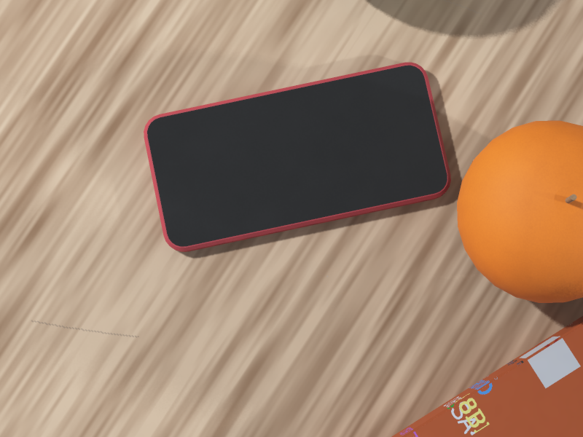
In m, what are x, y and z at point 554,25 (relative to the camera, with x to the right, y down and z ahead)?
(0.131, -0.096, 0.569)

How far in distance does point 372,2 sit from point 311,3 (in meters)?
0.030

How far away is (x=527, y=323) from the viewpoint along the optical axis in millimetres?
552

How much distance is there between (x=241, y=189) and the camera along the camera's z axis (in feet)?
1.815

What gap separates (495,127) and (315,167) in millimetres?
92

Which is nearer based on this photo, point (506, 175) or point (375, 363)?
point (506, 175)

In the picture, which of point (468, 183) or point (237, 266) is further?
point (237, 266)

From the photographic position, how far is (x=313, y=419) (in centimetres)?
54.8

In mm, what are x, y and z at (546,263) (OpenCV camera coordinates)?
(109, 19, 486)

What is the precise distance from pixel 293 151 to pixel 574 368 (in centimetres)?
16.7

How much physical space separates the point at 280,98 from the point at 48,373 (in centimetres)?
17.5

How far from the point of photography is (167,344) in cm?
55.3

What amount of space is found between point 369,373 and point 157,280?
11.3 cm

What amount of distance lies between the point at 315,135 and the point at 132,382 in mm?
149

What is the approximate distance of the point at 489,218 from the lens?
1.619 ft

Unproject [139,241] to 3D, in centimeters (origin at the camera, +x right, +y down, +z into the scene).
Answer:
(-7.5, 1.1, 55.9)

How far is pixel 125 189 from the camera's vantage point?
563mm

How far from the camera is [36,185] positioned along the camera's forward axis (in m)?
0.564

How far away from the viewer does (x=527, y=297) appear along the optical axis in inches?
20.05

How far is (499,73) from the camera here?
567 mm
